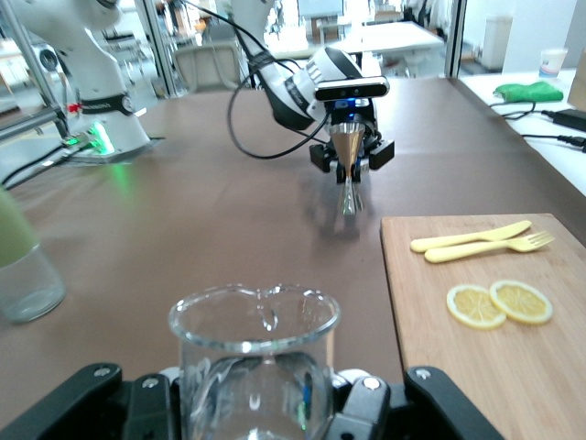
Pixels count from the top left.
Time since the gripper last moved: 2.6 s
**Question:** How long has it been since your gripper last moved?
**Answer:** It has been 2.6 seconds since my gripper last moved.

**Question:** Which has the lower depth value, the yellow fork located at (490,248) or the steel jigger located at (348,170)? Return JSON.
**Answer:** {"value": "yellow fork"}

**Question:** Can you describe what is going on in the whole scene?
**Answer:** Your gripper is around a clear glass beaker at a brown table, and a white robot arm across from you is holding a shiny metal jigger. To the right, a wooden board holds a yellow knife, a yellow fork and two lemon slices. Another white robot arm with a glowing green light stands at the left, with a bright room behind it.

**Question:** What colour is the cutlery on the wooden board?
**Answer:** Pale yellow

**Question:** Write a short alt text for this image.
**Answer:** A gripper holds a clear glass beaker over a brown table while another robot arm holds a metal jigger near a cutting board with lemon slices.

